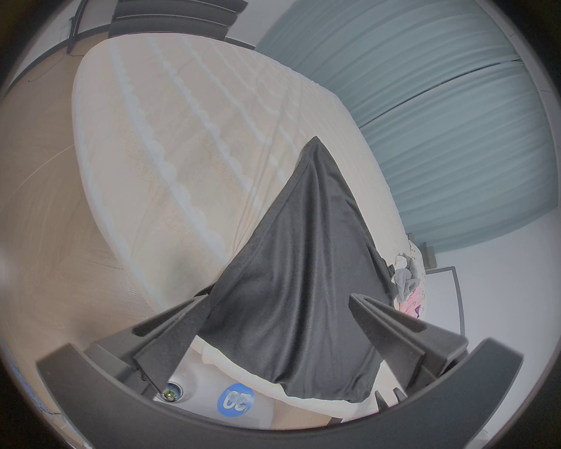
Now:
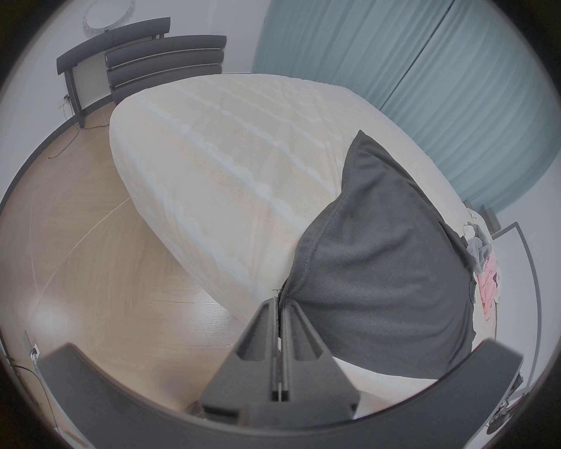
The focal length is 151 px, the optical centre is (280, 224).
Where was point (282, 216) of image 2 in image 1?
[177, 203]
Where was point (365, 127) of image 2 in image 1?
[328, 135]
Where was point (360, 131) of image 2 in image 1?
[316, 138]
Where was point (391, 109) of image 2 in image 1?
[374, 129]
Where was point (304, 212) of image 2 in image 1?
[203, 203]
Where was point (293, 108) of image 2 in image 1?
[255, 93]
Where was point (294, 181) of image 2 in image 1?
[207, 169]
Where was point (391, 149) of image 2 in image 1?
[348, 165]
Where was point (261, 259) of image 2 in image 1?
[143, 240]
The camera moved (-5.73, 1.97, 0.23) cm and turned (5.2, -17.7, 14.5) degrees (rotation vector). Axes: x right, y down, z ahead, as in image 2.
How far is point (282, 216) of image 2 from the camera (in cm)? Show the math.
Same point in image 1: (177, 203)
Lens distortion: too large to triangulate
Depth ≈ 14.7 cm
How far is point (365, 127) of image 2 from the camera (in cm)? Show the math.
Same point in image 1: (328, 135)
Lens distortion: too large to triangulate
Depth ≈ 39.1 cm
